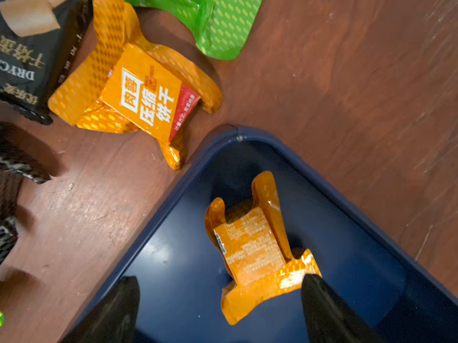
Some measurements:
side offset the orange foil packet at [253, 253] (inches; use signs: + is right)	0.7
